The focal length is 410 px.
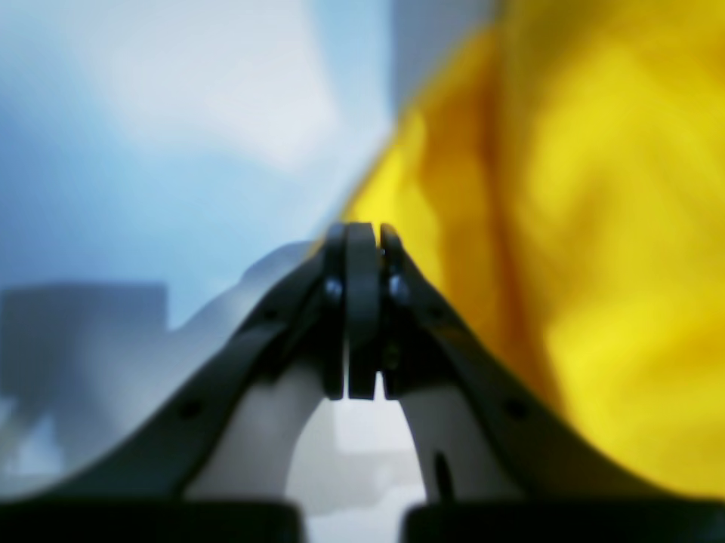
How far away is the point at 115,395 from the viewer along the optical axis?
0.128 meters

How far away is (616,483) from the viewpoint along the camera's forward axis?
5.2 cm

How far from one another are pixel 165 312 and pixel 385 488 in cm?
9.4

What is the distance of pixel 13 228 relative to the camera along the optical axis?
0.124 m

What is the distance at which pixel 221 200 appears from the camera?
133 millimetres

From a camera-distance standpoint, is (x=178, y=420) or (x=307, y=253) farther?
(x=307, y=253)

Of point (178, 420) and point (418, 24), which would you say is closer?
point (178, 420)

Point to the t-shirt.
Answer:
[621,225]

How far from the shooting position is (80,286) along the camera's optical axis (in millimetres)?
127

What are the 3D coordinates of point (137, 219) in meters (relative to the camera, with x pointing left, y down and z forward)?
(0.071, -0.017, 0.129)

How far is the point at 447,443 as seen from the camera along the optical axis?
0.242ft

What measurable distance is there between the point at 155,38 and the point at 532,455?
0.153 m

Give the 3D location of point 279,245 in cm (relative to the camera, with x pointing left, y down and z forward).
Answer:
(2.7, -0.9, 13.5)

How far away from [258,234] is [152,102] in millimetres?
53

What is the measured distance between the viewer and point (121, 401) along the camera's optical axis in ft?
0.420

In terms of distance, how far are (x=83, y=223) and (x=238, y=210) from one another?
4.7 cm

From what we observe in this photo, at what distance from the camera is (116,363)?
0.128 m
